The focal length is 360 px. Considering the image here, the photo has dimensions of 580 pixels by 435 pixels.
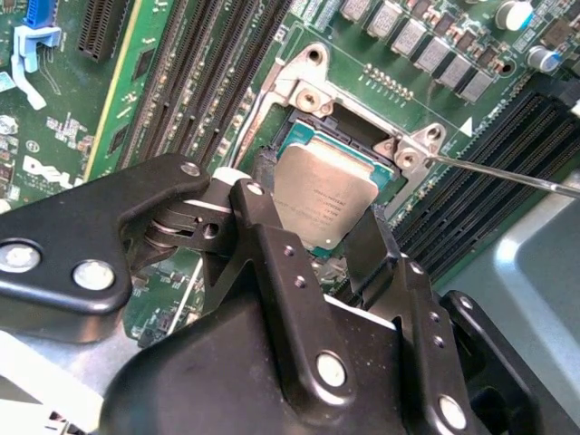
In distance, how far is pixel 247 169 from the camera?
0.15 meters

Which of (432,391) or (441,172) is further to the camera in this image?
(441,172)

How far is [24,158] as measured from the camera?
0.491ft

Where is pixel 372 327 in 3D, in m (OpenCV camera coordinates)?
(0.020, 0.027, 0.087)

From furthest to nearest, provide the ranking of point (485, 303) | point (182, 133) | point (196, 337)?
point (485, 303) → point (182, 133) → point (196, 337)

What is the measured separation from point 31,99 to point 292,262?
0.11 m

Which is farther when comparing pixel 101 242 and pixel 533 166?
pixel 533 166

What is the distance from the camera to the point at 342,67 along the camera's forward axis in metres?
0.13

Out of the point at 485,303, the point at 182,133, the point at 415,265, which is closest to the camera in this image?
the point at 415,265

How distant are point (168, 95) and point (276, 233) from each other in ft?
0.25

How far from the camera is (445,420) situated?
6.5 cm

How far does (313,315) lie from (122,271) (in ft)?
0.12

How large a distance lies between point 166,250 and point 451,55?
11.2 centimetres

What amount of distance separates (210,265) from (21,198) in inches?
4.47

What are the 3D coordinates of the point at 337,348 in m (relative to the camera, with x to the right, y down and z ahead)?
(0.009, 0.024, 0.066)

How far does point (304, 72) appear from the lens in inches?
5.04

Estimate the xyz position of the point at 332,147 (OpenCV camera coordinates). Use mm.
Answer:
(17, -27, 141)

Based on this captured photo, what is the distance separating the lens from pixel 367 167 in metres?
0.14

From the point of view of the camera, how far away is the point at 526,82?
0.13 meters

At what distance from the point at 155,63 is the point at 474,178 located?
13.3 centimetres

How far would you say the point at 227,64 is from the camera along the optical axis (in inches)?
4.98

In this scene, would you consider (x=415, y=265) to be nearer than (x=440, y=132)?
Yes

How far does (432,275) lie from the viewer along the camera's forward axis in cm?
18.0
